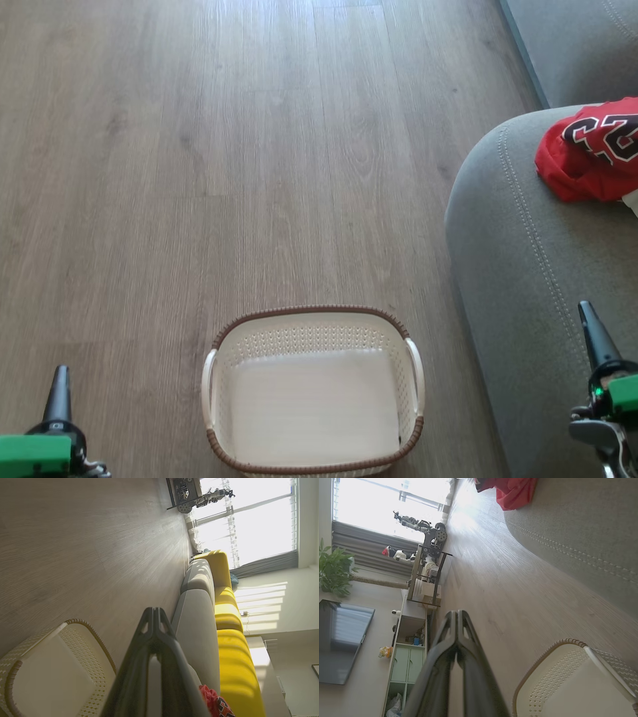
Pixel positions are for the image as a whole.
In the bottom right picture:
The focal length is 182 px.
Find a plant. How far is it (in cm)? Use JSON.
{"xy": [330, 572], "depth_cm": 327.6}
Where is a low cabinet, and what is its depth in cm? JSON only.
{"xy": [408, 660], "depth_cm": 185.4}
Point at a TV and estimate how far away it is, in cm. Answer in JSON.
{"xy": [321, 641], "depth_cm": 215.1}
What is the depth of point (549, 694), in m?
0.466
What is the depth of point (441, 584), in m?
2.732
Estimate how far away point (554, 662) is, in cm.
42.6
